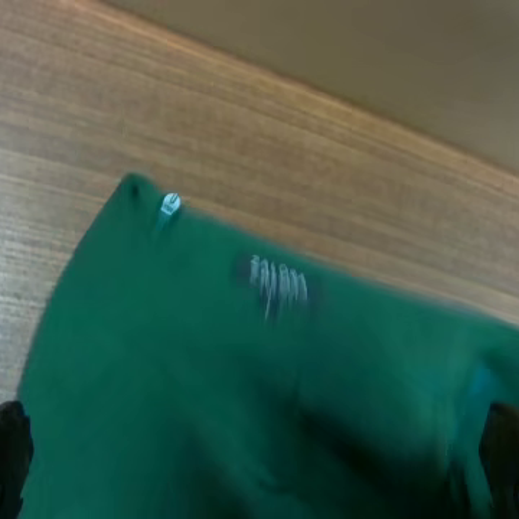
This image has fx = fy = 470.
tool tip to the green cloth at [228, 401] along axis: 112 millimeters
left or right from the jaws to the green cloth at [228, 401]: Left
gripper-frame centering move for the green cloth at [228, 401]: Left: 16 millimeters, then down: 98 millimeters
